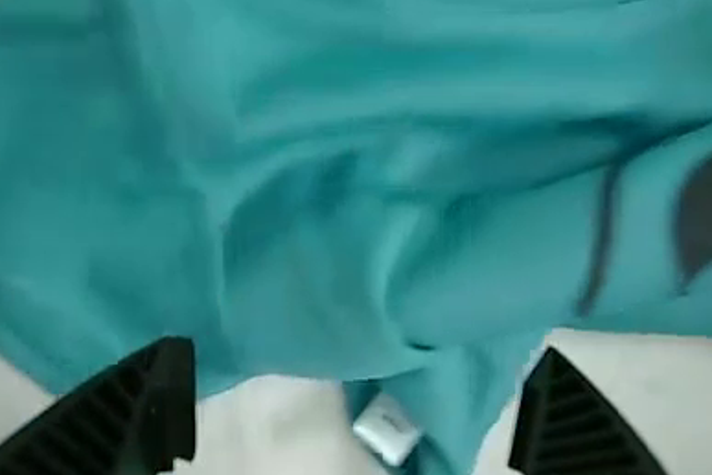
The span of the small white tag near <387, 437> from edge to edge is 1.9 centimeters.
